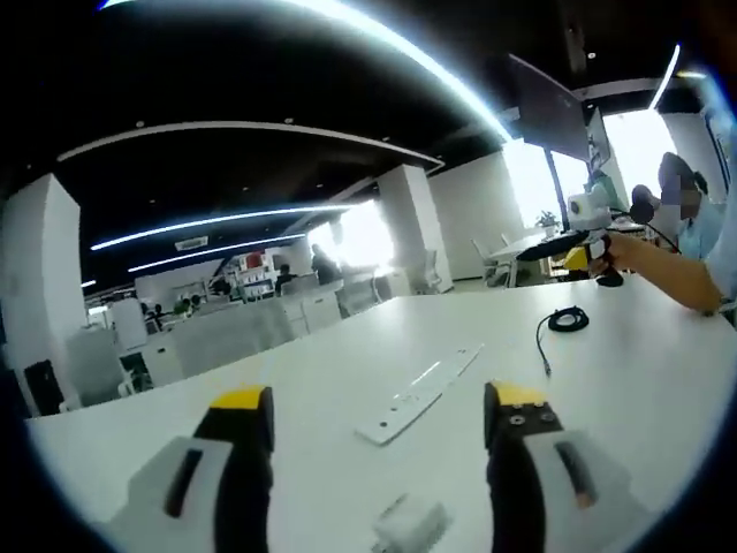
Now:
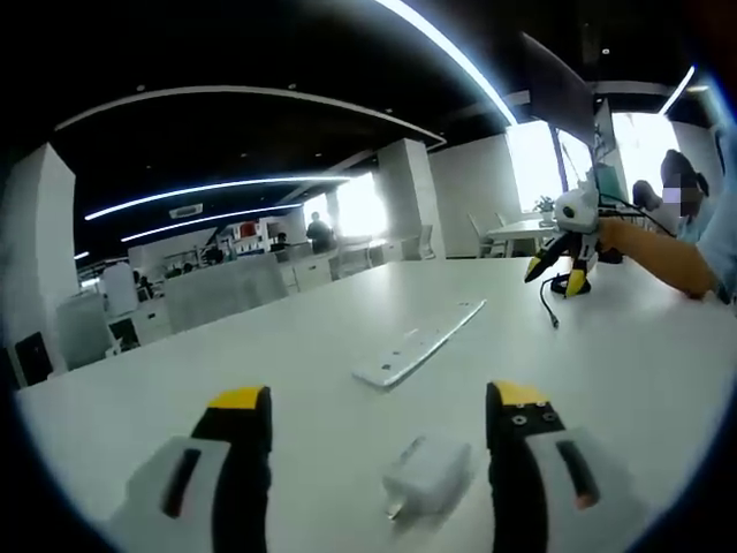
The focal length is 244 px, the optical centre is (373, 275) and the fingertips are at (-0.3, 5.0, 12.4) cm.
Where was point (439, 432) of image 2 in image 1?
[423, 491]
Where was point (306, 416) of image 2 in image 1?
[312, 468]
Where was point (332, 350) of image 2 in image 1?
[336, 404]
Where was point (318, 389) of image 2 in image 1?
[323, 444]
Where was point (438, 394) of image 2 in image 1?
[429, 450]
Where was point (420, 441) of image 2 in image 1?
[403, 498]
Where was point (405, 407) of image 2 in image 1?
[400, 462]
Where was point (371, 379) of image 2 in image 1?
[370, 436]
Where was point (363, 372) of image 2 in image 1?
[363, 429]
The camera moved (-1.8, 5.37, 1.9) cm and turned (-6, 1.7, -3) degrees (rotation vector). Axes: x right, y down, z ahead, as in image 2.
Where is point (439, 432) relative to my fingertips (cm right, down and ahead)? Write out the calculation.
Same point in image 1: (423, 491)
Lens distortion: too large to triangulate
Depth by eye: about 16.0 cm
Right of the camera: about 5.2 cm
Down from the camera: about 12.5 cm
From the fingertips = (right, down, depth) - fingertips = (5.2, 12.5, 16.0) - (-0.3, 5.0, 12.4) = (5.5, 7.5, 3.6) cm
Between the fingers? no
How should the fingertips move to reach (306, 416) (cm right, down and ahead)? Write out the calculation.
Same point in image 1: (312, 468)
Lens distortion: too large to triangulate
Depth by eye: about 20.3 cm
Right of the camera: about -6.5 cm
Down from the camera: about 13.8 cm
From the fingertips = (right, down, depth) - fingertips = (-6.5, 13.8, 20.3) - (-0.3, 5.0, 12.4) = (-6.2, 8.8, 7.9) cm
Between the fingers? no
